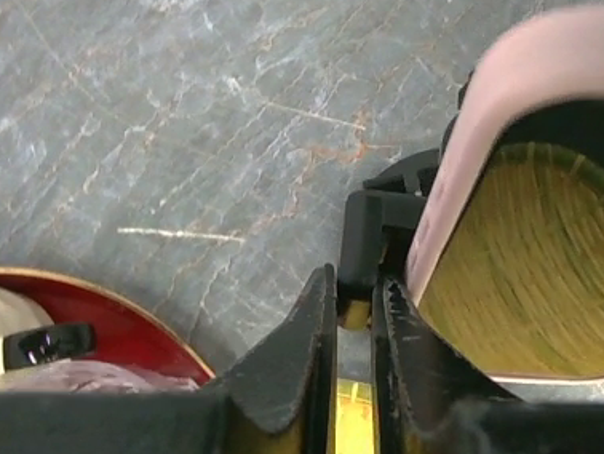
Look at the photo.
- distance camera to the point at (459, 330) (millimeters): 155
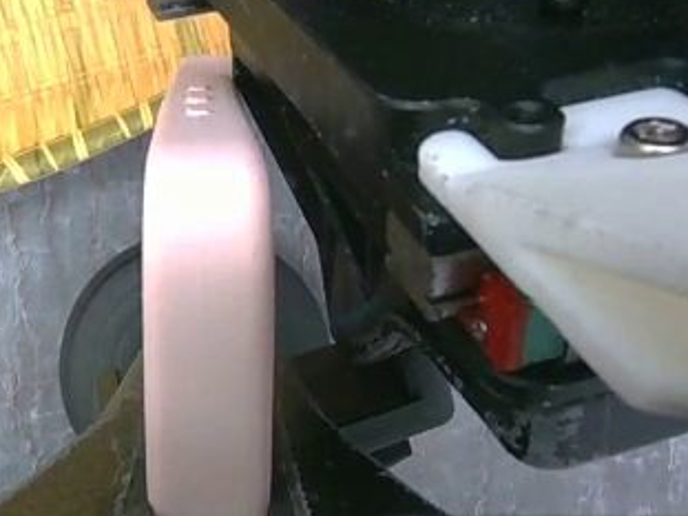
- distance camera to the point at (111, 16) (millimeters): 317
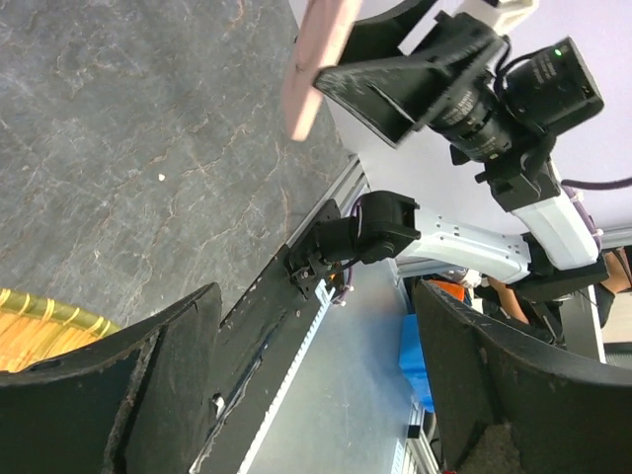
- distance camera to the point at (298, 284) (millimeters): 515
